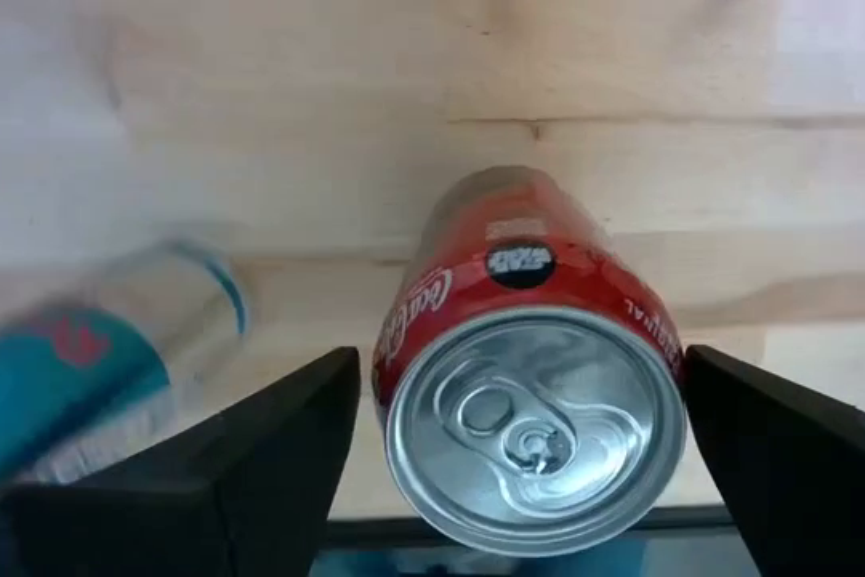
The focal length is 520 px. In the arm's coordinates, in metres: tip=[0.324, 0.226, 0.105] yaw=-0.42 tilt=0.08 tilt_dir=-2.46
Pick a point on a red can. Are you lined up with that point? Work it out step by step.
Red can: pixel (526, 403)
Going straight down, the gripper lands at: (537, 375)
Gap right in the picture ≈ -0.003 m
Gap up in the picture ≈ 0.003 m
Picture right, in the arm's axes = (cos(yaw), sin(yaw)) = (cos(-0.42), sin(-0.42)) = (0.913, -0.408)
Picture up, in the arm's axes = (-sin(yaw), cos(yaw)) = (0.408, 0.913)
Move = gap right × picture right + gap up × picture up = -0.003 × (0.913, -0.408) + 0.003 × (0.408, 0.913) = (-0.002, 0.004) m
Goal = tip + move = (0.324, 0.226) + (-0.002, 0.004) = (0.322, 0.230) m
Distance to move = √((-0.002)² + 0.004²) = 0.004 m
Lined up (within 0.02 m)? 0.004 < 0.02, so yes
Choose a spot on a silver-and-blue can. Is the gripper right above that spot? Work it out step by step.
Silver-and-blue can: pixel (109, 361)
Going straight down, the gripper lands at: (537, 375)
Gap right in the picture ≈ -0.112 m
Gap up in the picture ≈ -0.013 m (measured in the arm's xy plane; from this camera angle, the point appears above the landing spot)
Picture right, in the arm's axes = (cos(yaw), sin(yaw)) = (cos(-0.42), sin(-0.42)) = (0.913, -0.408)
Picture up, in the arm's axes = (-sin(yaw), cos(yaw)) = (0.408, 0.913)
Move = gap right × picture right + gap up × picture up = -0.112 × (0.913, -0.408) + (-0.013) × (0.408, 0.913) = (-0.108, 0.034) m
Goal = tip + move = (0.324, 0.226) + (-0.108, 0.034) = (0.216, 0.260) m
Distance to move = √((-0.108)² + 0.034²) = 0.113 m
Lined up (within 0.02 m)? 0.113 ≥ 0.02, so no
